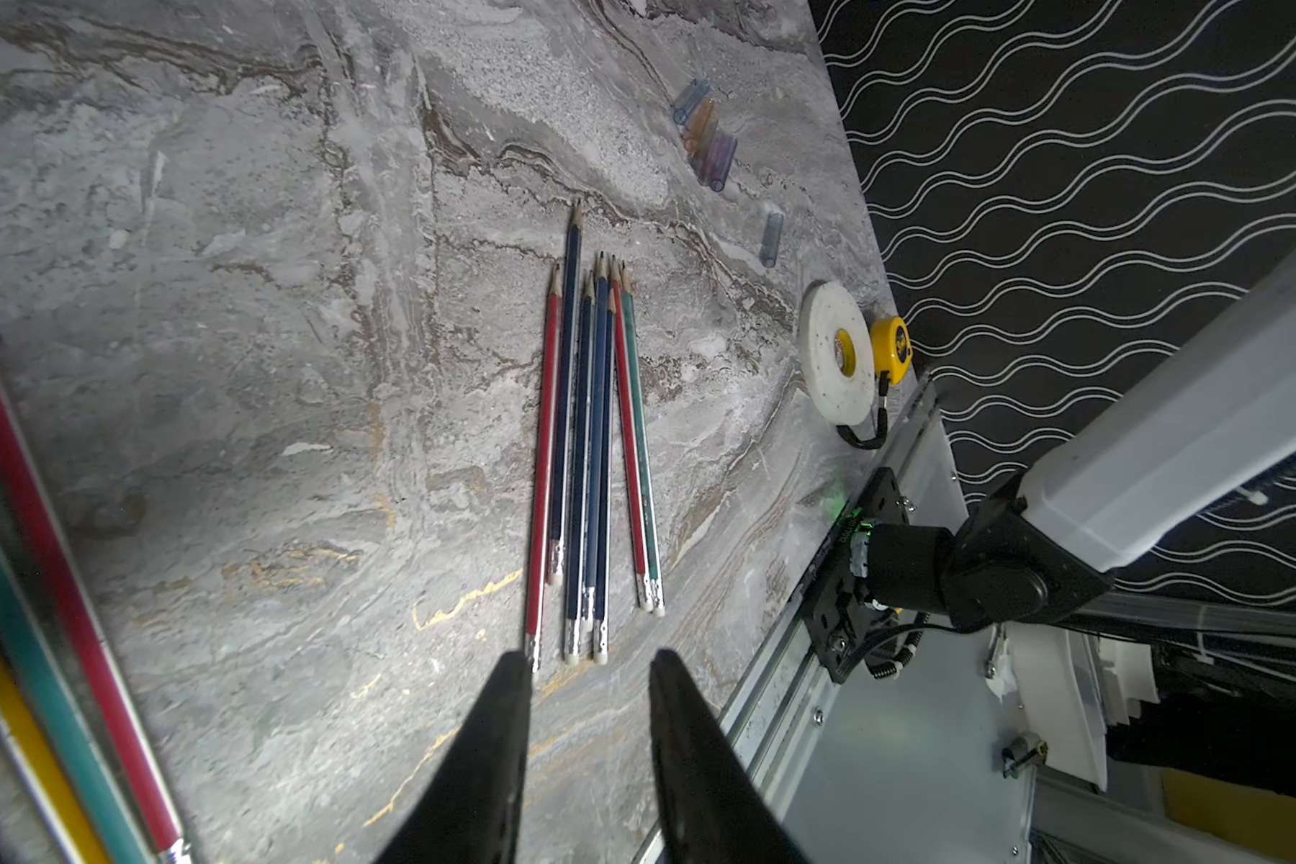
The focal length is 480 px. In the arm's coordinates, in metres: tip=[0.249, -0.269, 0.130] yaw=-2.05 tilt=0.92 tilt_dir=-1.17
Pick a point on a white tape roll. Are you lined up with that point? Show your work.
White tape roll: pixel (838, 359)
Where the gripper would land if lowered vertically: (395, 598)
Offset right in the image: about 0.372 m
Offset up in the image: about 0.153 m
Image right, in the arm's axes = (cos(yaw), sin(yaw)) = (cos(-2.05), sin(-2.05)) = (-0.461, -0.887)
Image up, in the arm's axes = (-sin(yaw), cos(yaw)) = (0.887, -0.461)
Move = offset right * image right + offset up * image up = 0.372 * (-0.461, -0.887) + 0.153 * (0.887, -0.461) = (-0.036, -0.400) m
New position = tip + move = (0.249, -0.269) + (-0.036, -0.400) = (0.213, -0.669) m
Distance to move = sqrt((-0.036)^2 + (-0.400)^2) = 0.402 m
Lined up (within 0.02 m)? 0.402 >= 0.02, so no
